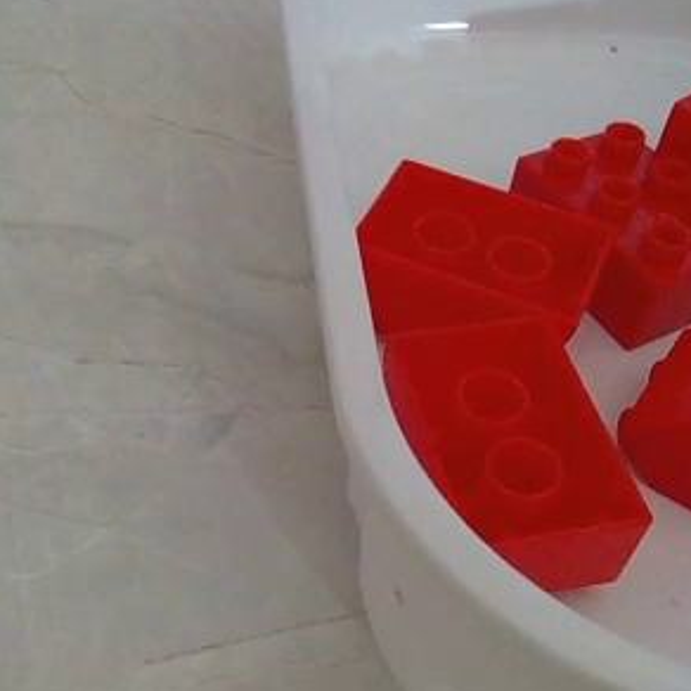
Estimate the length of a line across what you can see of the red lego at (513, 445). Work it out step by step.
Actual span ≈ 5.0 cm
Edge pixels: (456, 330), (582, 584)
Span in pixels = √((582 - 456)² + (584 - 330)²) = 284 px
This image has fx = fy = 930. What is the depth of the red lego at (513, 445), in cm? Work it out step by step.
Depth = focal length · actual span / span in pixels = 930 · 5.0 / 284 = 16.4 cm
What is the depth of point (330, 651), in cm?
15.9
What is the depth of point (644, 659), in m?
0.087
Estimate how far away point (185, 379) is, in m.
0.195
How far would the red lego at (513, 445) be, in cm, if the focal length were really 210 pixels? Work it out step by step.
Depth = focal length · actual span / span in pixels = 210 · 5.0 / 284 = 3.7 cm
